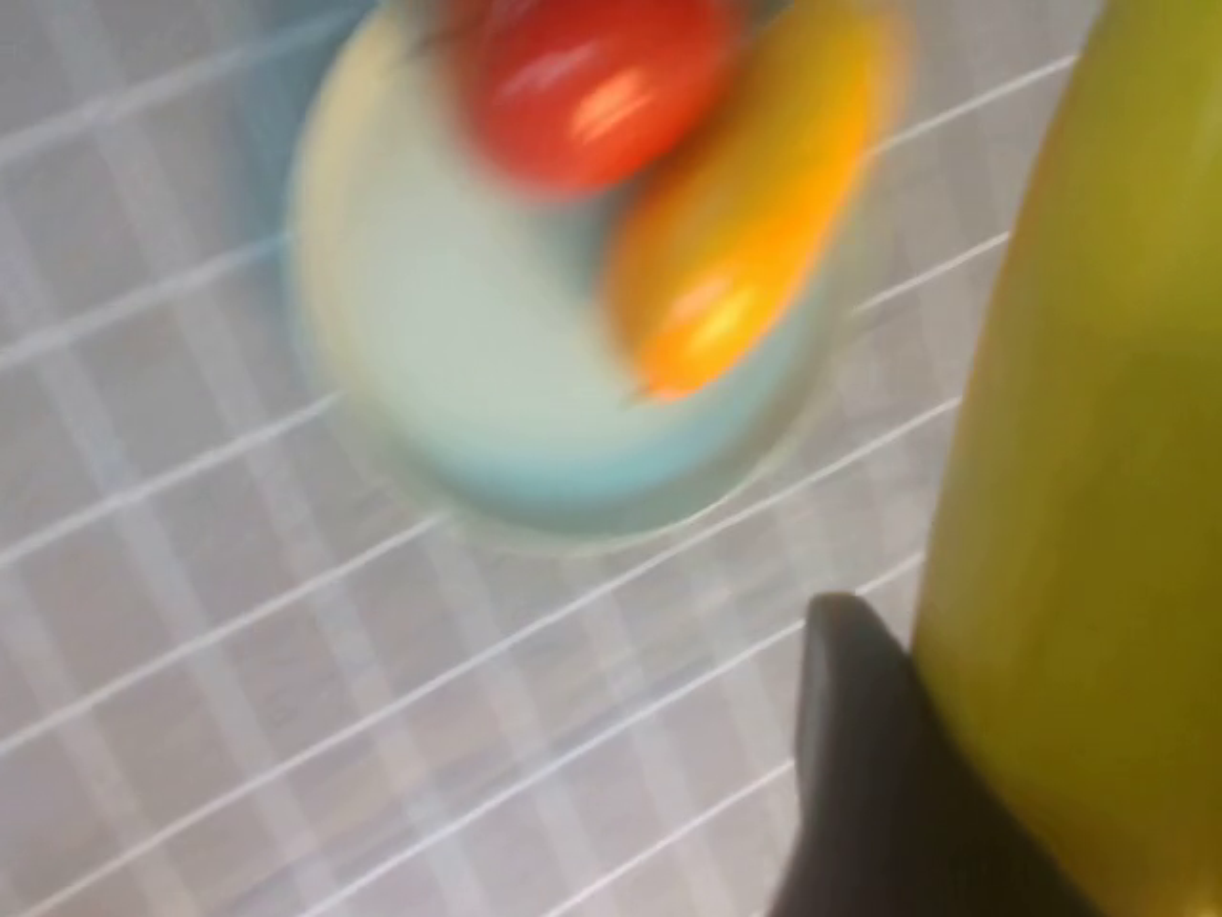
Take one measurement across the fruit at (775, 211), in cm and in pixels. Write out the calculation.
Actual span ≈ 5.5 cm
Edges: (687, 145), (825, 248)
Apparent span = sqrt((825 - 687)^2 + (248 - 145)^2) = 172 px
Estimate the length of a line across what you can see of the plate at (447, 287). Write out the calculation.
Actual span ≈ 18.4 cm
Edges: (294, 176), (758, 461)
Apparent span = sqrt((758 - 294)^2 + (461 - 176)^2) = 545 px
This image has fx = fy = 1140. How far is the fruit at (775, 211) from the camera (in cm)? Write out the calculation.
Distance from the camera = focal length * actual span / apparent span = 1140 * 5.5 / 172 = 36.5 cm
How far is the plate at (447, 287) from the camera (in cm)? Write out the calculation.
Distance from the camera = focal length * actual span / apparent span = 1140 * 18.4 / 545 = 38.5 cm
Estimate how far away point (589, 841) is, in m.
0.414
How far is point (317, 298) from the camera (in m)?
0.346
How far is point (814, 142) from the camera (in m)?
0.345
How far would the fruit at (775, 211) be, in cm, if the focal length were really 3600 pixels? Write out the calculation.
Distance from the camera = focal length * actual span / apparent span = 3600 * 5.5 / 172 = 115.1 cm
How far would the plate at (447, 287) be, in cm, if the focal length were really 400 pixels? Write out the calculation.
Distance from the camera = focal length * actual span / apparent span = 400 * 18.4 / 545 = 13.5 cm
